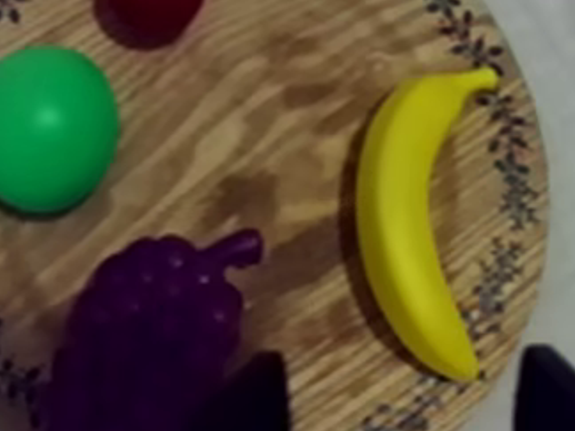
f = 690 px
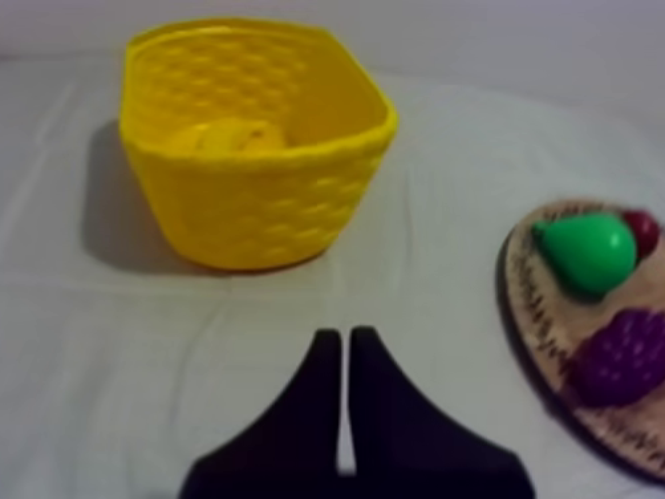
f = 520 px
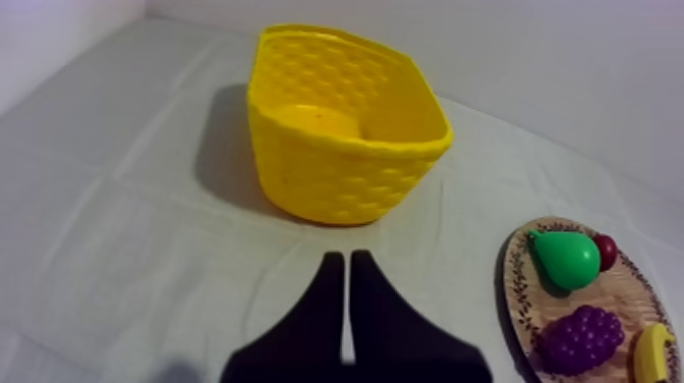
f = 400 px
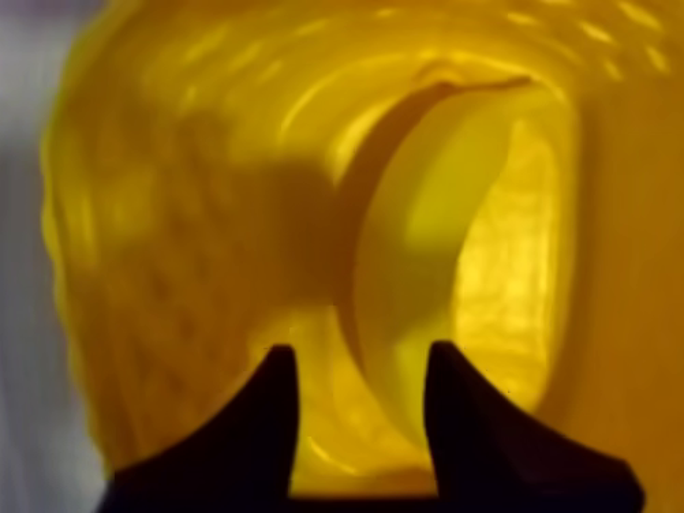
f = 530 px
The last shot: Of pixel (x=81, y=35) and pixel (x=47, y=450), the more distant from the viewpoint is pixel (x=47, y=450).
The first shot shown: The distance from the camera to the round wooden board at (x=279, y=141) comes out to thirty-four centimetres.
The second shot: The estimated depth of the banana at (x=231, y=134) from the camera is fifty-one centimetres.
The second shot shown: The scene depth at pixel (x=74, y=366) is thirty centimetres.
